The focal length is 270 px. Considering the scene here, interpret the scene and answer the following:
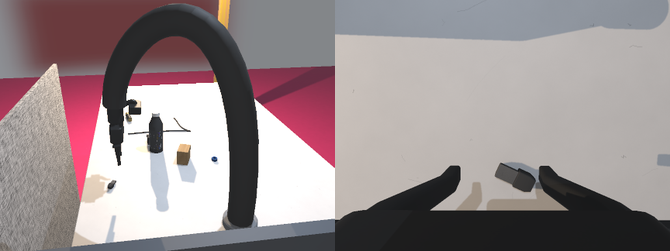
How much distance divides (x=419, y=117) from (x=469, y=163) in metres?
0.062

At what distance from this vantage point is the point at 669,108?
24.6 cm

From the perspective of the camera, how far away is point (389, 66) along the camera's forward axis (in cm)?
23.8

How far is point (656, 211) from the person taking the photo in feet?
0.854

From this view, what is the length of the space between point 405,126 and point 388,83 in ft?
0.135

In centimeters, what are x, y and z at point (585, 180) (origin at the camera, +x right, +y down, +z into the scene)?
(7.8, 5.1, 25.5)

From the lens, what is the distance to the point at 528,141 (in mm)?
249

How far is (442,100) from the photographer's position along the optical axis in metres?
0.243

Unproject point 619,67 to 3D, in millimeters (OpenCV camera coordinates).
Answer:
(104, -51, 240)

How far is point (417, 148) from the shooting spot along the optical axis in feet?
0.818

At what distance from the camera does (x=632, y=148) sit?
251 millimetres

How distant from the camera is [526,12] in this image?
9.15 inches

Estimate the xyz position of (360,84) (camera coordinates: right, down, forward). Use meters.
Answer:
(-0.127, -0.037, 0.240)

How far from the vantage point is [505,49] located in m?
0.237
